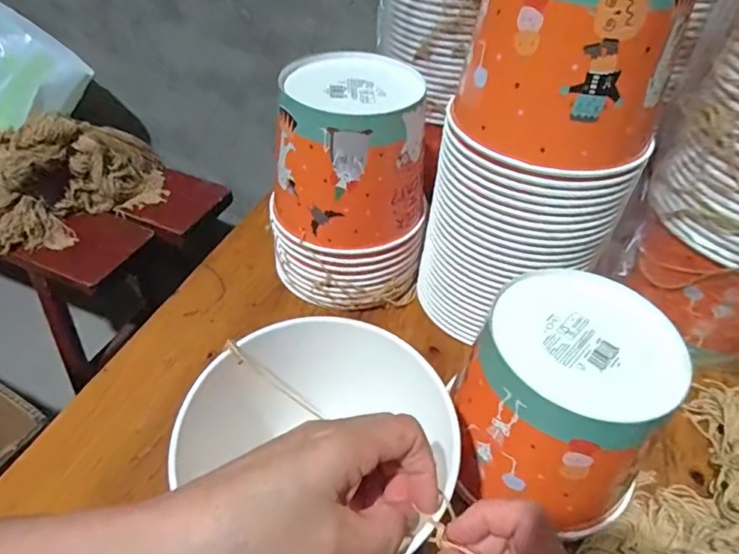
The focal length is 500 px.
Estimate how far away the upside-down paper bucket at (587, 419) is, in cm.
38.0
